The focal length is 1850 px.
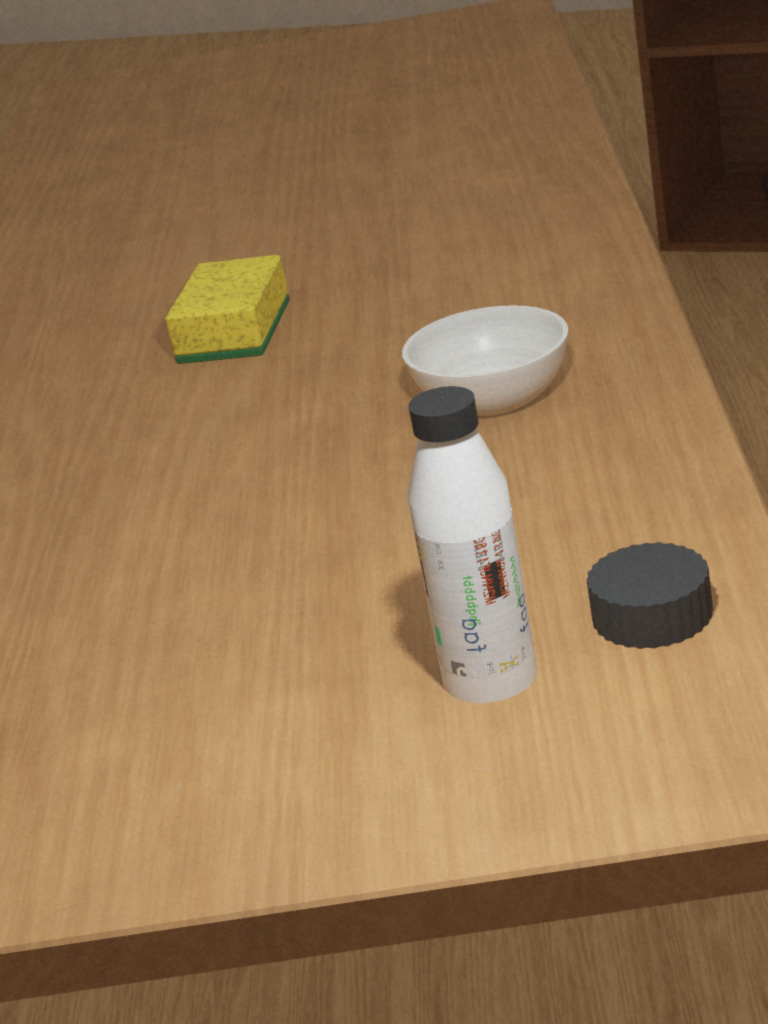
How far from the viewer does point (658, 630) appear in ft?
2.91

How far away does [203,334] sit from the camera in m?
1.29

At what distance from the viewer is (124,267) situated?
1.51 metres

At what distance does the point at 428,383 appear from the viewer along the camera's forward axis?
3.689 feet

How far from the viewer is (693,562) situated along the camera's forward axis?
90.8cm

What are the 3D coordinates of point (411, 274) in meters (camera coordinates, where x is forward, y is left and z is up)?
(1.381, -0.021, 0.178)

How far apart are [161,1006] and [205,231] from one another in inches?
26.82

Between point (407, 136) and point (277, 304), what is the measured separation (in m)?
0.41

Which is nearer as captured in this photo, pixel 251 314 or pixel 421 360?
pixel 421 360

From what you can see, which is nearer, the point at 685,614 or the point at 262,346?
the point at 685,614

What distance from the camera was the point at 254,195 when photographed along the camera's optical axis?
161.1 centimetres

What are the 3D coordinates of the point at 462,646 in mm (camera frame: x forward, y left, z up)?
(864, -37, -63)

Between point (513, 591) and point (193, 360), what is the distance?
507 millimetres

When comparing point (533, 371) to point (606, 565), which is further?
point (533, 371)

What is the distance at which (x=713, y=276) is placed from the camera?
285.5cm

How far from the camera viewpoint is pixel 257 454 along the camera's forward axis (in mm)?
1157

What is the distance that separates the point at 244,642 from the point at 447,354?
0.997 ft
